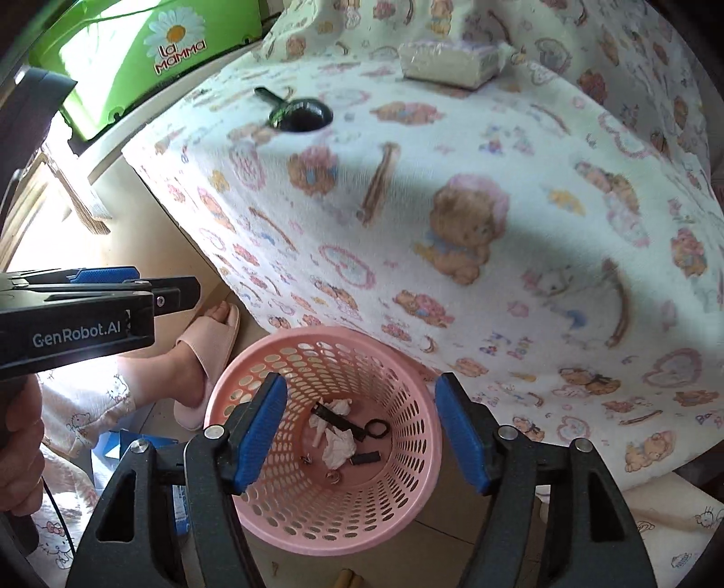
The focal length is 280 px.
Input: Report the point-to-point distance between the pink perforated basket at pixel [407, 489] and the bear-print tablecloth at pixel [453, 204].
Output: 27.5 centimeters
Input: Say the depth of the pink perforated basket at pixel [407, 489].
Output: 23.9 centimeters
Input: Camera-to-bear-print tablecloth at pixel [453, 204] range?
Output: 7.7 centimeters
Input: What depth does the camera see the small black cylinder at pixel [364, 458] at?
Output: 40.4 centimeters
Input: Estimate the camera's range to the surface at [223, 155].
Output: 11.2 centimeters
Input: I'm trying to figure out if the black spoon at pixel [299, 116] or the pink slipper at pixel [204, 358] is closer to the camera. Which?
Output: The black spoon
